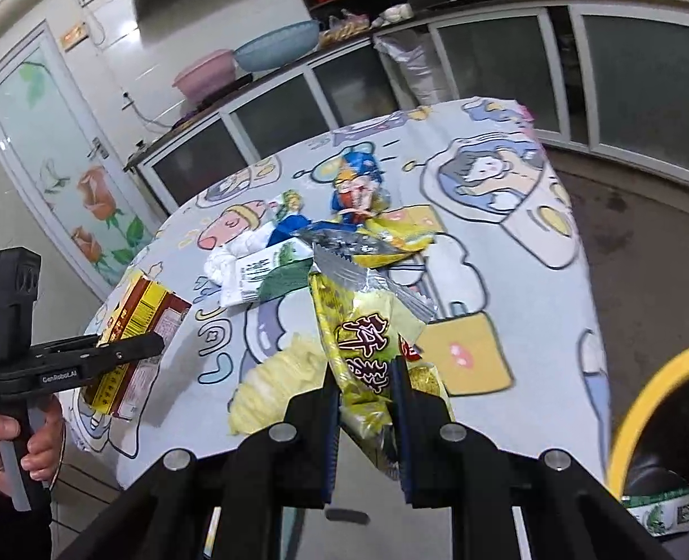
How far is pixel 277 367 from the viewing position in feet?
0.87

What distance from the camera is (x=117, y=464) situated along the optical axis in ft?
0.95

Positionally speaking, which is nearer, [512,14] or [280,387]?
[280,387]

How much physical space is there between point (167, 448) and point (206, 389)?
0.249ft

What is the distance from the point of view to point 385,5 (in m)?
1.81

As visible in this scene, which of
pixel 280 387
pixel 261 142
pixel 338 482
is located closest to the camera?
pixel 338 482

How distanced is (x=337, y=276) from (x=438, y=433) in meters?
0.07

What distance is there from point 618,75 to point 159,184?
1.88m

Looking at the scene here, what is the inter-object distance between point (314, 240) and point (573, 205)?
1144mm

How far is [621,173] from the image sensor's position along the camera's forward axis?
36.84 inches

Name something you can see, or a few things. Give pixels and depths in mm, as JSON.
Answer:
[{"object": "yellow-green snack wrapper", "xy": [366, 346], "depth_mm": 109}]

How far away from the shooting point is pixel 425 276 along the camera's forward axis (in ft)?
1.05

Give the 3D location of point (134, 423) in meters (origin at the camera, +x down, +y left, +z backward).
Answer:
(0.162, 0.241, -0.317)

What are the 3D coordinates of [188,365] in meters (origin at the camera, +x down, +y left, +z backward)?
(0.097, 0.180, -0.361)

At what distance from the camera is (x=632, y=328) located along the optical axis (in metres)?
0.65

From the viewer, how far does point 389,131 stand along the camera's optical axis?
25.23 inches

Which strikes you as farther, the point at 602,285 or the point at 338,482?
the point at 602,285

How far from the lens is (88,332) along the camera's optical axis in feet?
1.83
